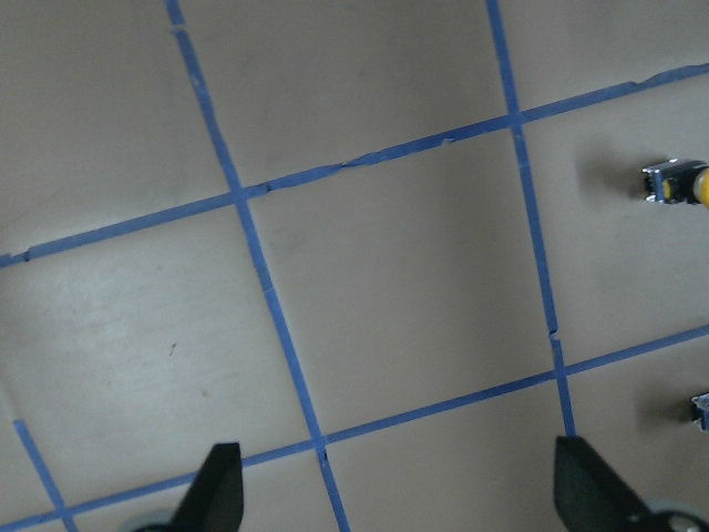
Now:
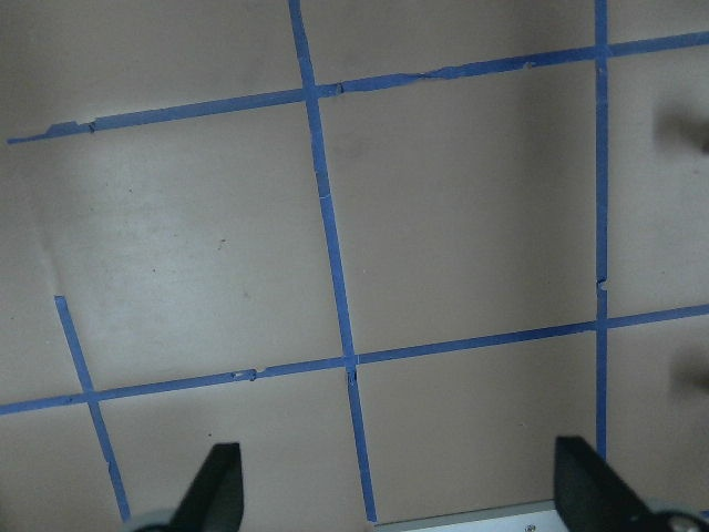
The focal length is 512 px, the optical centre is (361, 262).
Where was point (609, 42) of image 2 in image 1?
[521, 109]
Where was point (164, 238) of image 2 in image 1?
[114, 352]
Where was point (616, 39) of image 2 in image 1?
[527, 105]
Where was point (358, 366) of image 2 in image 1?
[327, 446]
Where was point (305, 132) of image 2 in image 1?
[238, 232]
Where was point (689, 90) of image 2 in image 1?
[607, 142]
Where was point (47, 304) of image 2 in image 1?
[6, 429]
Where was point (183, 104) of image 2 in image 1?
[114, 223]
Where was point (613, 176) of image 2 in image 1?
[546, 232]
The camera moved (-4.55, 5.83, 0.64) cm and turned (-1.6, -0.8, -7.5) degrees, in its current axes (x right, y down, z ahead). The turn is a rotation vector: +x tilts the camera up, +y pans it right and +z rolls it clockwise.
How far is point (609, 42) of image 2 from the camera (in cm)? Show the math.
Match in image 1: (521, 109)
Lens distortion: small
With the camera's turn undone = (521, 109) rotated by (1.6, 0.8, 7.5) degrees = (550, 116)
Shift in y = 116 - 42 = 74 px
Pixels from centre = 116 - 262 = -146 px
Depth = (focal length * move down - pixels from centre * move ahead) / shift = (512 * 5.83 - (-146) * 0.64) / 74 = (2984.96 - (-93.44)) / 74 = 3078.4 / 74 = 41.6 cm
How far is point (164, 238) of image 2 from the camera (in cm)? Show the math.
Match in image 1: (114, 352)
Lens distortion: small
With the camera's turn undone = (114, 352) rotated by (1.6, 0.8, 7.5) degrees = (115, 305)
Shift in y = 305 - 238 = 67 px
Pixels from centre = 305 - 262 = 43 px
Depth = (focal length * move down - pixels from centre * move ahead) / shift = (512 * 5.83 - 43 * 0.64) / 67 = (2984.96 - 27.52) / 67 = 2957.44 / 67 = 44.1 cm
